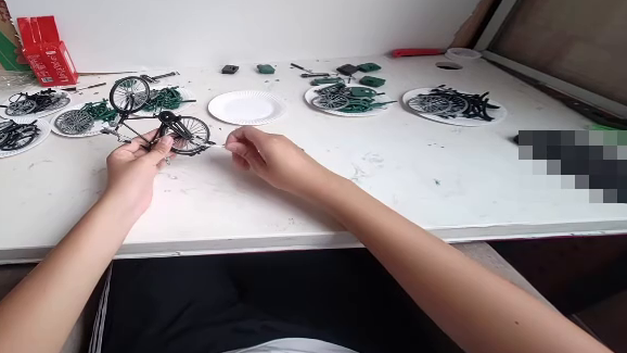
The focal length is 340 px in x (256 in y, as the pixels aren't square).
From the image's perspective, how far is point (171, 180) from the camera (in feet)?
1.57

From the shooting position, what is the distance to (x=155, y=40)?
76.7 cm

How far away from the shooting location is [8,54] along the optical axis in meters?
0.57

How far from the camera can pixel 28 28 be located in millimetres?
512

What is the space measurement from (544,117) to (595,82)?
17.2 centimetres

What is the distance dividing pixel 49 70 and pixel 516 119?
36.54 inches

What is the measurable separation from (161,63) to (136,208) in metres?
0.57

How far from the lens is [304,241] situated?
463 millimetres

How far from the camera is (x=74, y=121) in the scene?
20.87 inches

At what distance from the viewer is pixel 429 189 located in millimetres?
554

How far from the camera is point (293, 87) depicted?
2.393ft

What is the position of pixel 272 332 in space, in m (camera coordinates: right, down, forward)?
(-0.057, 0.241, 0.487)

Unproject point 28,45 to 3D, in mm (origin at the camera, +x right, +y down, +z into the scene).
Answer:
(-589, -357, 533)

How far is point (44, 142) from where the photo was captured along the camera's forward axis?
19.37 inches

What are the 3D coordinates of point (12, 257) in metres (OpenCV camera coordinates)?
(-0.367, 0.150, 0.376)

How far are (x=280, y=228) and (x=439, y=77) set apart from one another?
0.62m
